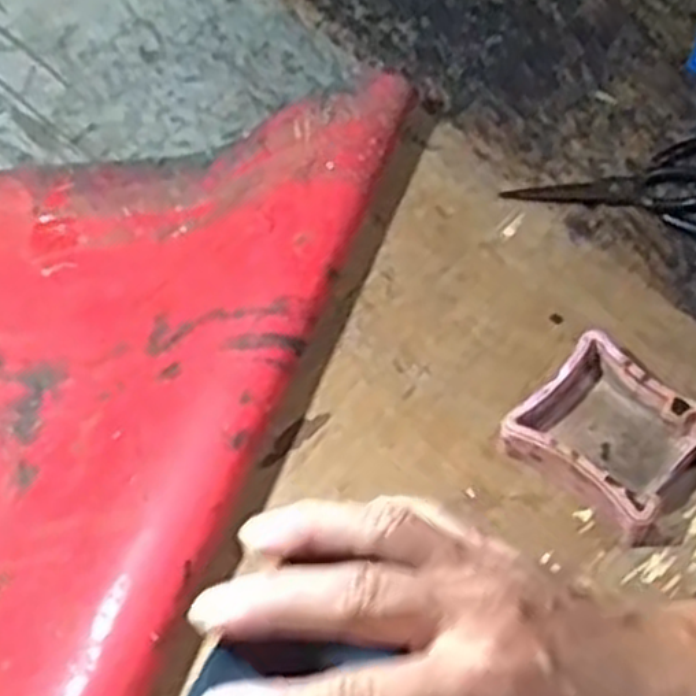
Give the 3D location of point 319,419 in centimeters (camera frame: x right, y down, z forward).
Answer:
(-1.9, 5.1, 73.2)

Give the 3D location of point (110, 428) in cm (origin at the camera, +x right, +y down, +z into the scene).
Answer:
(-15.5, 5.5, 70.9)

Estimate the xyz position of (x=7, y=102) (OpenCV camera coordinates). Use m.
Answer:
(-0.270, -0.193, 0.901)

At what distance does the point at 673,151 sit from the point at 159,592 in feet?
1.720

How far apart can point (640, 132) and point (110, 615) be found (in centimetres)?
56.3

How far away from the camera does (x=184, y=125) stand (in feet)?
2.901

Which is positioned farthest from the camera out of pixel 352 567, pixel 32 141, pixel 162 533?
pixel 32 141

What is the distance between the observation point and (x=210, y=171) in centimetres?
84.3

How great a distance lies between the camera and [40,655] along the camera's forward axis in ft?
1.979

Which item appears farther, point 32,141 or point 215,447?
point 32,141

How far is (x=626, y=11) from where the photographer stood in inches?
36.78

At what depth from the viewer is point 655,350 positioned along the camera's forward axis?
75.1 cm

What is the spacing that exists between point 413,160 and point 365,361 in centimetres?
19.7

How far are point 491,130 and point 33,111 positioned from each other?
1.206 ft

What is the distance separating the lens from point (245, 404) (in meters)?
0.682

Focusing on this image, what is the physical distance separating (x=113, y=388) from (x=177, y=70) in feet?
1.038

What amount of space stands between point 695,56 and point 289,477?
498 millimetres

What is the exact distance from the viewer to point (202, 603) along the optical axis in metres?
0.326

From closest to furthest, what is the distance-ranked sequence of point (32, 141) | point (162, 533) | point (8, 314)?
point (162, 533), point (8, 314), point (32, 141)

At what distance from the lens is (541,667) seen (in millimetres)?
298

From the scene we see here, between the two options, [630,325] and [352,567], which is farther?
[630,325]

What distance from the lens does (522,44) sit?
3.056 feet
